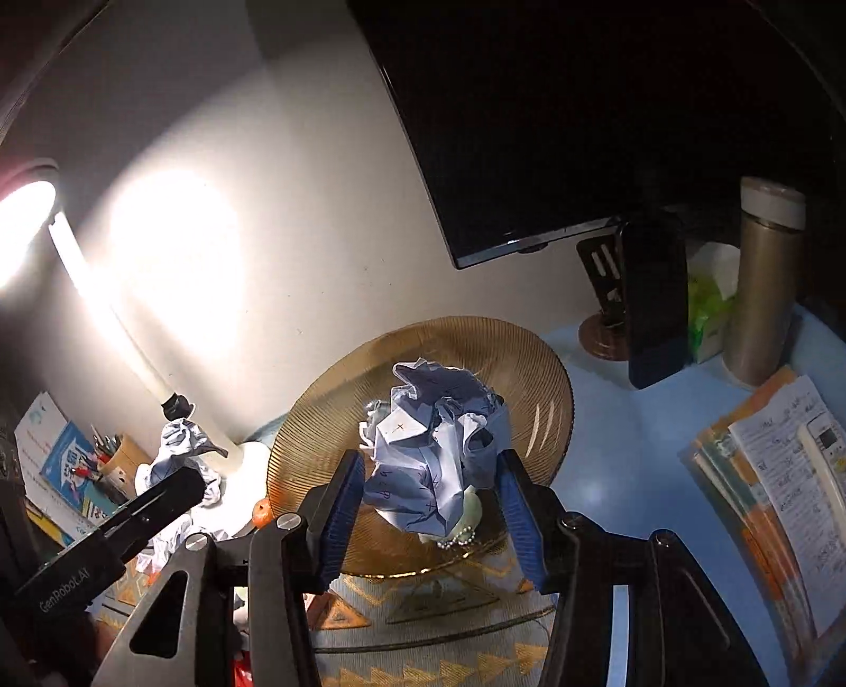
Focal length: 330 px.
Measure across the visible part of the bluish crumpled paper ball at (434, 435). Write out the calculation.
Actual span ≈ 6.3 cm
Edges: (398, 529), (461, 368)
Apparent span = √((461 - 398)² + (529 - 368)²) = 173 px
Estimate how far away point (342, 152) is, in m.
0.25
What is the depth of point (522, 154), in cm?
17.3
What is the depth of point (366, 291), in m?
0.34
